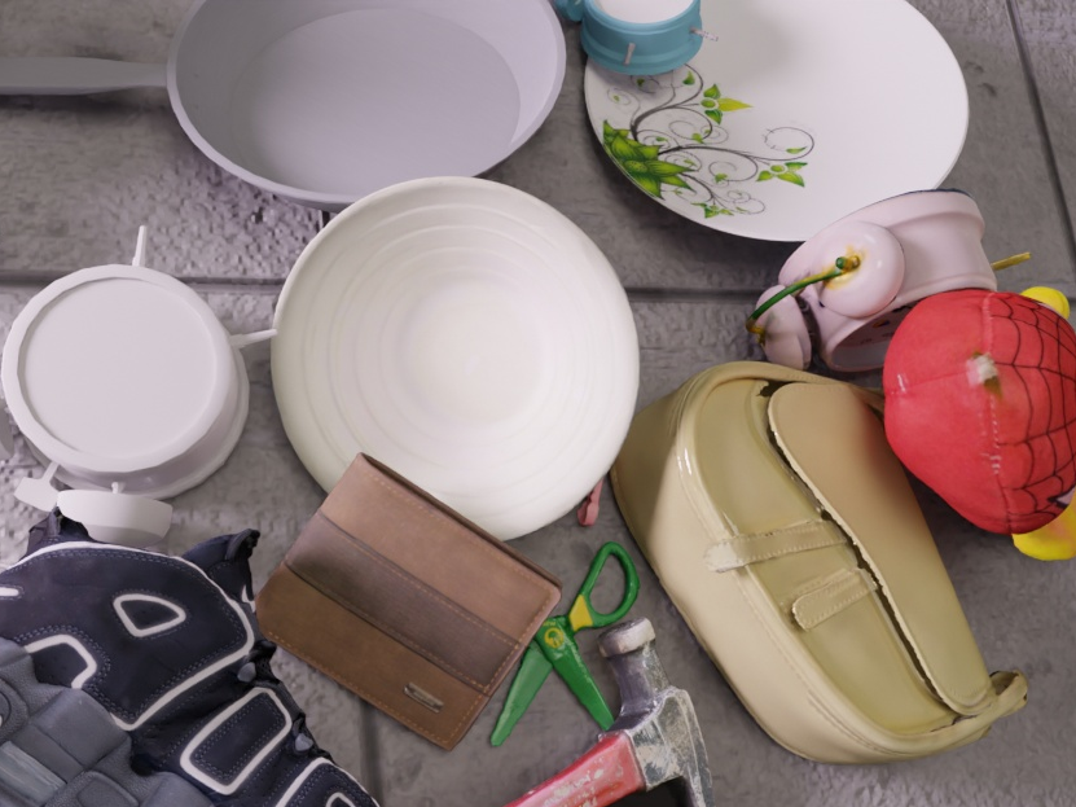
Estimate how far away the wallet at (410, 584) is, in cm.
56.4
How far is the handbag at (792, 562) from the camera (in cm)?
62.9
